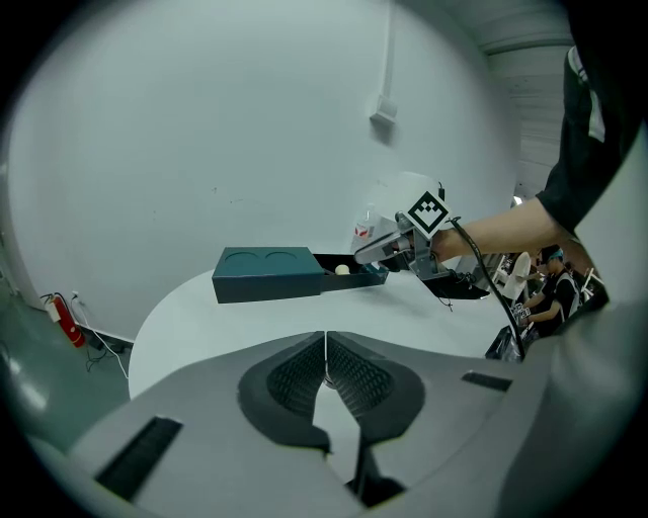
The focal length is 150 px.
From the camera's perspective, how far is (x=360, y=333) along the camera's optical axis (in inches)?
11.51

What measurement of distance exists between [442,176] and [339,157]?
559 mm

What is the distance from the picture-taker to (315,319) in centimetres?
31.2

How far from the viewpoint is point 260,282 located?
1.020 ft

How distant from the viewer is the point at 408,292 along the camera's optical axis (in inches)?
18.05

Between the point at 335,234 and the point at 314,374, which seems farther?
the point at 335,234

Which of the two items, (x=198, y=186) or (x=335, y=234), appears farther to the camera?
(x=335, y=234)

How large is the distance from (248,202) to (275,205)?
3.61 inches

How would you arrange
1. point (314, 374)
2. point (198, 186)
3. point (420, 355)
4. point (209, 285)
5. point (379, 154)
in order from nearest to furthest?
point (420, 355) → point (314, 374) → point (209, 285) → point (198, 186) → point (379, 154)

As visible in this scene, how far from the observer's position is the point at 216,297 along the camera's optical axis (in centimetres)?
30.9

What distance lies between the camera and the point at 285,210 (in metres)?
0.504

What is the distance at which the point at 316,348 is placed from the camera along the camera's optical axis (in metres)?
0.093

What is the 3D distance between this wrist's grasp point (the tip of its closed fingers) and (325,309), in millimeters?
245

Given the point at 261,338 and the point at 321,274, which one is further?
the point at 321,274

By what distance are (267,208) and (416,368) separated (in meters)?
0.535

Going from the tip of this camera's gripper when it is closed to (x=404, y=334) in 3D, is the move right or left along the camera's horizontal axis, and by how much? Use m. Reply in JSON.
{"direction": "right", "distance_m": 0.177}

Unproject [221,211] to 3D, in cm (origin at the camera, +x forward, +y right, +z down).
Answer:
(44.5, -33.6, -15.9)

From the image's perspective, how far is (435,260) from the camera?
254 millimetres

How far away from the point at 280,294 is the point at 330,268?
0.235 meters

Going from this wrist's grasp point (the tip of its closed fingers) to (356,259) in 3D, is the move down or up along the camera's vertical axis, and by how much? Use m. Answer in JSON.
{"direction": "up", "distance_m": 0.053}

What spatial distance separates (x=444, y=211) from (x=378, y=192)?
39.6 cm

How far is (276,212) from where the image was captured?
0.500m

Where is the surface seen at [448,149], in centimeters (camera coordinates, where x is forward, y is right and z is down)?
(52.4, 61.8, -54.3)

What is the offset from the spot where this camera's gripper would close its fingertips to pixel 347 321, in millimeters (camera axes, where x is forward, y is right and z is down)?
(210, 48, 83)

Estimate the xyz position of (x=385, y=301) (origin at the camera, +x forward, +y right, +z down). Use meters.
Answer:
(0.399, 0.176, 0.119)

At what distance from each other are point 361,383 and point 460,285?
2.414 ft

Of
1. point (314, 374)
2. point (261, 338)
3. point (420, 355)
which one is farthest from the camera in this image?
point (261, 338)
